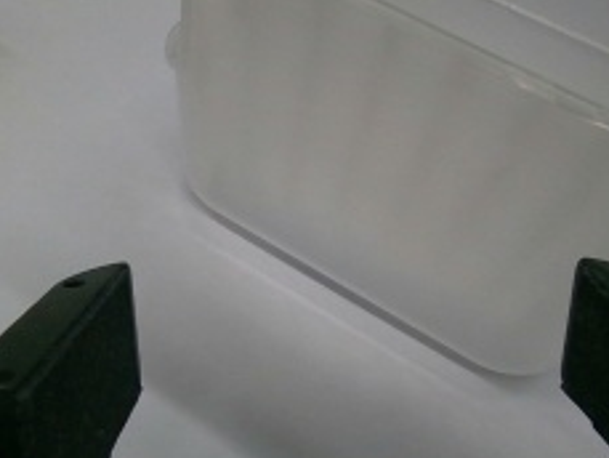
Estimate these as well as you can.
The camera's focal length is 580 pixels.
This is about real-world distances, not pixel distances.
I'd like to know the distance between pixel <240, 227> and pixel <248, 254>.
11 mm
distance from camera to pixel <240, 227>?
187 mm
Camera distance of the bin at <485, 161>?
112 mm
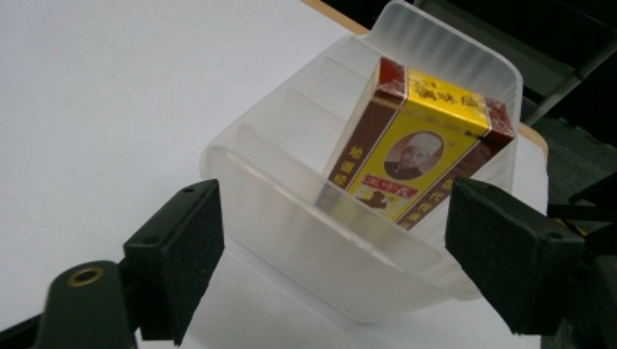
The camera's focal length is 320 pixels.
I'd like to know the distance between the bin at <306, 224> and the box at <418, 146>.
59 mm
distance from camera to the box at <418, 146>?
137 mm
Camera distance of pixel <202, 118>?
253 mm
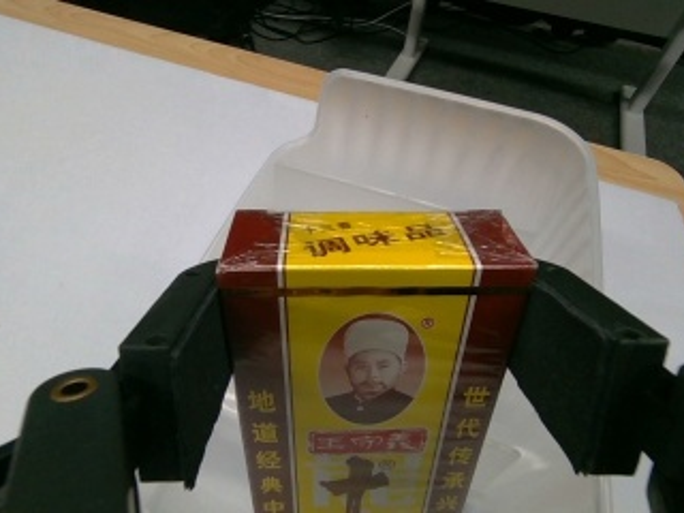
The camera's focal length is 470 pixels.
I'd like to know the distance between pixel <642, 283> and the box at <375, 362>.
257 mm
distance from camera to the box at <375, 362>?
91 mm
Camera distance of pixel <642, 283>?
281 mm
